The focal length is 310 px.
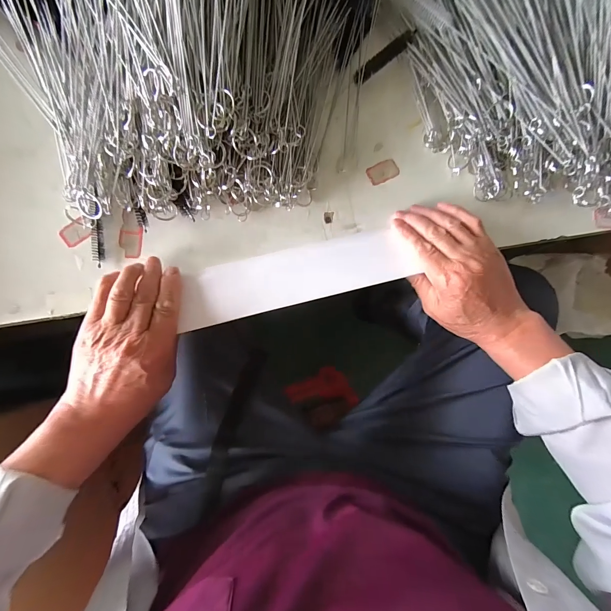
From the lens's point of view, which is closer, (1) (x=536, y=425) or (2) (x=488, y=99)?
(1) (x=536, y=425)

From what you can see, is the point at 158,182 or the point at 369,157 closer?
the point at 158,182

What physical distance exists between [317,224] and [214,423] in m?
0.292

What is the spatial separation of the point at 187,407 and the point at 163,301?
20.0 centimetres

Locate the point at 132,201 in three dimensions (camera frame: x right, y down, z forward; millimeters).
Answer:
(-170, -103, 305)

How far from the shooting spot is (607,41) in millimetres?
324

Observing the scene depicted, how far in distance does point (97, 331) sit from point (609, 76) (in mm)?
568

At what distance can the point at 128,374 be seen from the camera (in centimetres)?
26.3

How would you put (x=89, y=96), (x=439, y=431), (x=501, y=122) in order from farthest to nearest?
(x=439, y=431) > (x=501, y=122) > (x=89, y=96)

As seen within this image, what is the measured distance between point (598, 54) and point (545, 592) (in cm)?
50.1

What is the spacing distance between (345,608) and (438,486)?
9.13 inches

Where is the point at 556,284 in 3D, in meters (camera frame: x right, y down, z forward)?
(0.438, -0.037, 0.539)

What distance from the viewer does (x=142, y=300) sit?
0.924ft

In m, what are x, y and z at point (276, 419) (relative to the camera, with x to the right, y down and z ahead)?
(-0.040, 0.157, 0.425)

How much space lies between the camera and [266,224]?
338 mm

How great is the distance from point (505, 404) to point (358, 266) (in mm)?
234

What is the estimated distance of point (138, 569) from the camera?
293 mm

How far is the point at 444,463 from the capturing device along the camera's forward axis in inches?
14.81

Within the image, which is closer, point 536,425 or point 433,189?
point 536,425

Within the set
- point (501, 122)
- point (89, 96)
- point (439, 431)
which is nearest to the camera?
point (89, 96)

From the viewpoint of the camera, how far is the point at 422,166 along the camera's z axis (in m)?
0.356

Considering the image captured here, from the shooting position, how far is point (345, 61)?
1.111 feet

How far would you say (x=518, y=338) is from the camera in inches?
11.81
